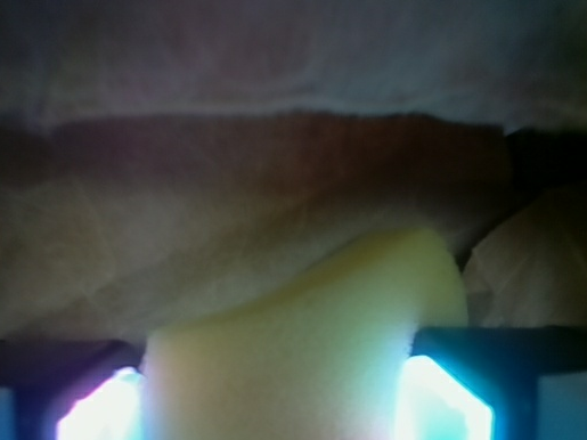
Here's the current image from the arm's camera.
Operator: What's the z-distance of the spot at (100, 254) from the camera in cm?
Robot: 7.4 centimetres
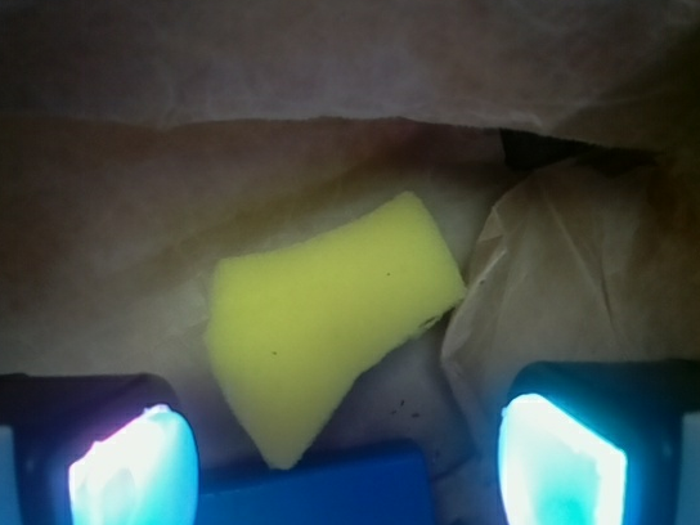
Operator: What's the z-distance of the spot at (516, 344) from the camera in cm?
Robot: 11.2 centimetres
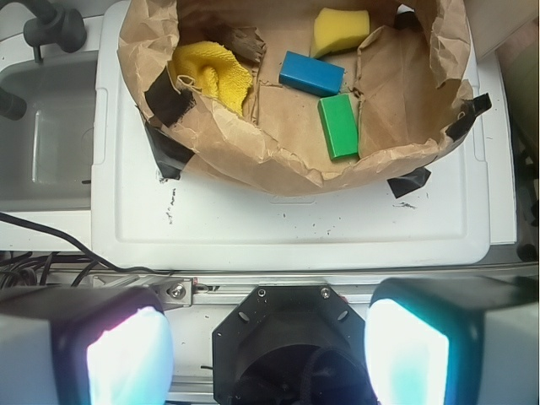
Operator: What's the z-distance of the spot at (412, 143) from the camera in cm?
Robot: 27.6 centimetres
